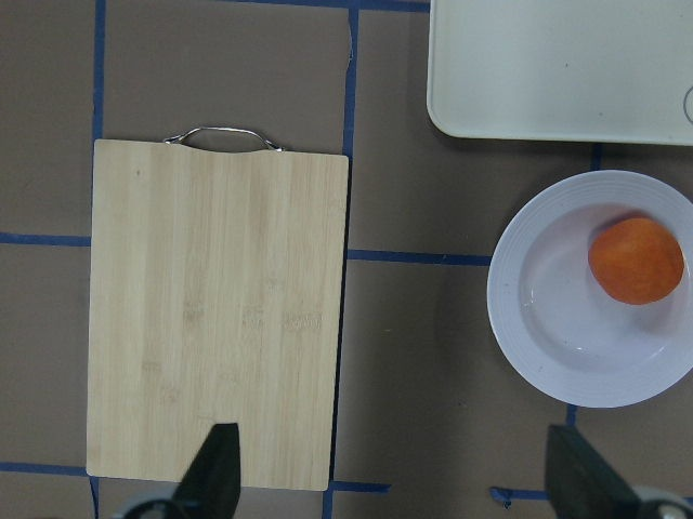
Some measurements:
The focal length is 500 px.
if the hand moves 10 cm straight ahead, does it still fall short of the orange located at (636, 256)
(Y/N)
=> Y.
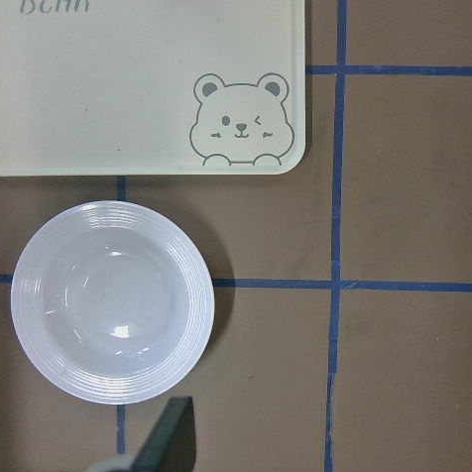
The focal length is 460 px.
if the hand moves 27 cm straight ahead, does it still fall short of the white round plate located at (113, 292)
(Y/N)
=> Y.
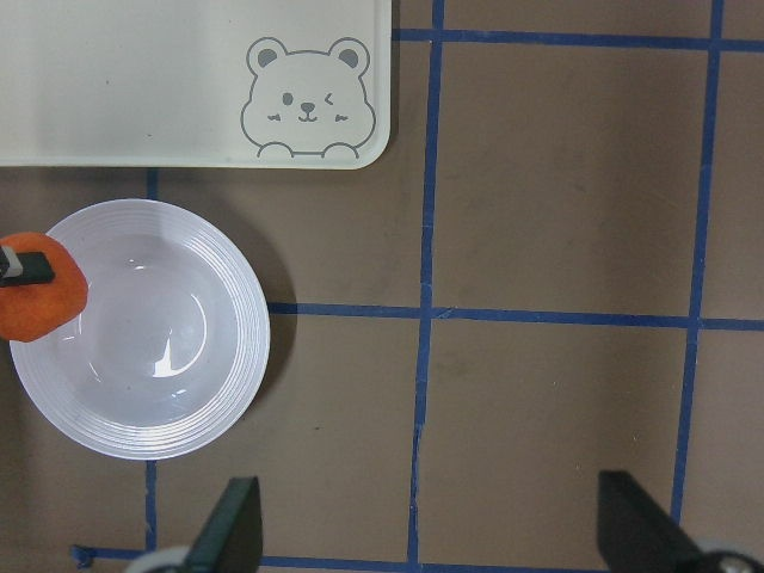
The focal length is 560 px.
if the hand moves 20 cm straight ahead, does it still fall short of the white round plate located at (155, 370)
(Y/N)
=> Y.
